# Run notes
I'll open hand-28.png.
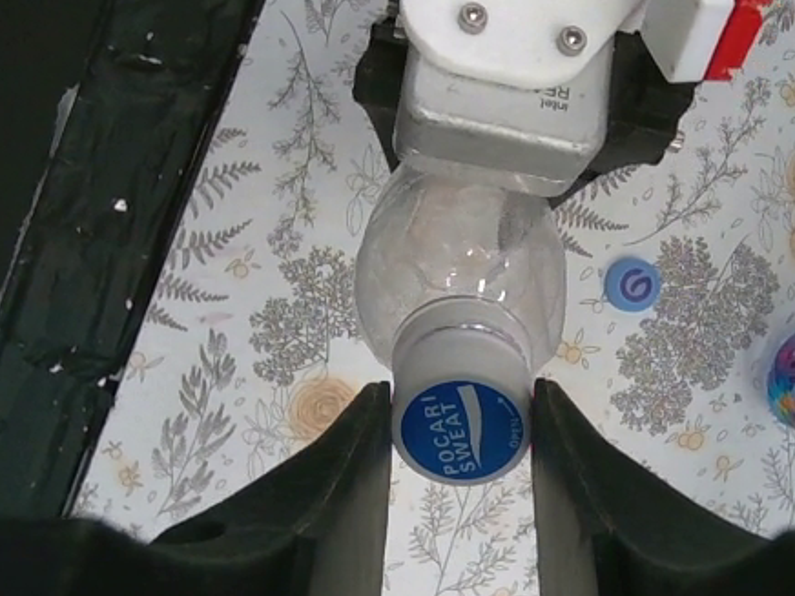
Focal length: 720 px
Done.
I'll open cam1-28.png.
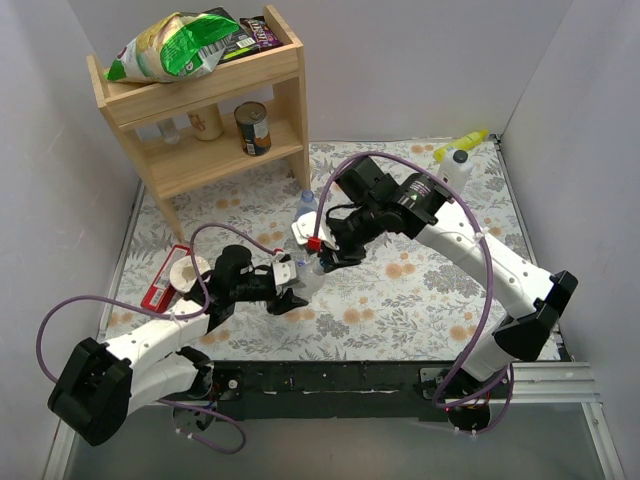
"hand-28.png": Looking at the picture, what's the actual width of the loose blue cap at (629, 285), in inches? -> I'd estimate 1.3 inches.
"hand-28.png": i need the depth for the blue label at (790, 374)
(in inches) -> 15.4 inches or so.
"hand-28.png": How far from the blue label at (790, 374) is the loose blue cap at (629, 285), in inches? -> Looks like 3.9 inches.
